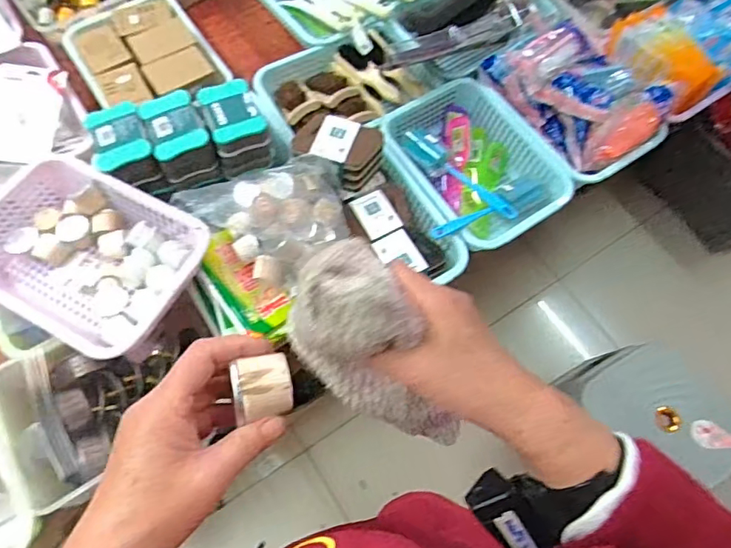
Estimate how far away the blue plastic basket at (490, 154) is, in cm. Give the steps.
Edges: (426, 94), (532, 227)
Physical span ~ 31.2 cm
Span in pixels = sqrt((532 - 426)**2 + (227 - 94)**2) = 170 px
Focal length ~ 530 px
Depth = focal length * physical span / span in pixels = 530 * 31.2 / 170 = 97.3 cm
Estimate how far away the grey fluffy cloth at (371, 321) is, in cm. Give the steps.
Edges: (319, 249), (449, 445)
Physical span ~ 15.7 cm
Span in pixels = sqrt((449 - 319)**2 + (445 - 249)**2) = 235 px
Depth = focal length * physical span / span in pixels = 530 * 15.7 / 235 = 35.4 cm
